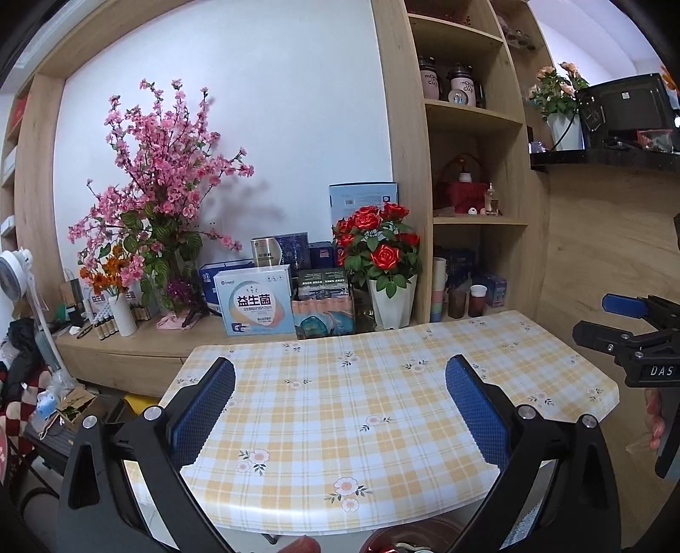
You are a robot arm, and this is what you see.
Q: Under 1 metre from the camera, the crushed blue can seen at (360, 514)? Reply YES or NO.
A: I can't tell, because I don't see any crushed blue can.
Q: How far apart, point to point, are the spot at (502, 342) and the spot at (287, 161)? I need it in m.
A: 1.051 metres
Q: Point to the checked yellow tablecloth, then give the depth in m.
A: (383, 409), 0.509 metres
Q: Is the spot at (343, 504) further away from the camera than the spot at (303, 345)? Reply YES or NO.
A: NO
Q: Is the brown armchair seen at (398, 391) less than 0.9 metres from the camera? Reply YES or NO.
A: There isn't a brown armchair in this view.
